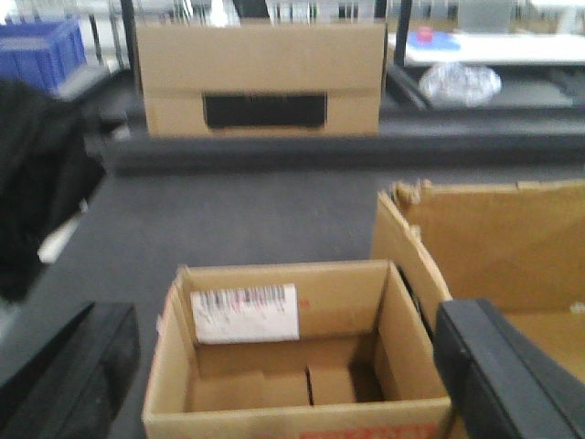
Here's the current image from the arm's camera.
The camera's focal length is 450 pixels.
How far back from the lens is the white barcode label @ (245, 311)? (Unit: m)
0.420 m, roughly.
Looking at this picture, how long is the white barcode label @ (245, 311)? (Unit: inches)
Around 3.8 in, longest side.
